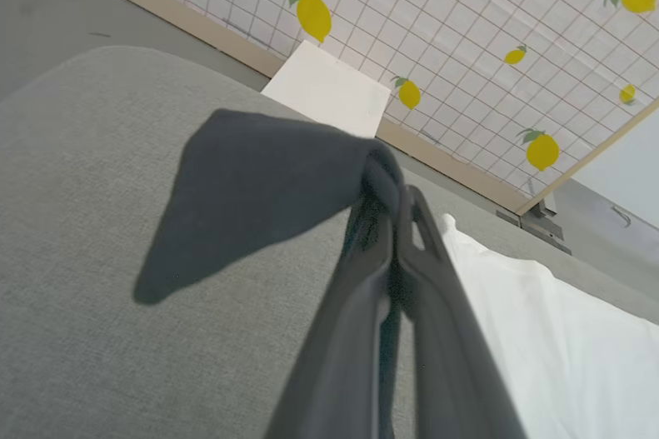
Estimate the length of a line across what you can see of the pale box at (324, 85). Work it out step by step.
Real size ≈ 22.2 cm
Edges: (283, 65), (382, 115)
Size in the image = √((382 − 283)² + (115 − 65)²) = 111 px
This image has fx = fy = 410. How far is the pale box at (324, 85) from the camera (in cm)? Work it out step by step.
Depth = focal length × real size / size in the image = 410 × 22.2 / 111 = 82.0 cm
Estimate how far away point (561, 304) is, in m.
0.403
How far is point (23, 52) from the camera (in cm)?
73.1
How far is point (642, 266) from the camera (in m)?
1.219
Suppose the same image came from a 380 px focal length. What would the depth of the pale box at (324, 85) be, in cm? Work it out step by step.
Depth = focal length × real size / size in the image = 380 × 22.2 / 111 = 76.0 cm
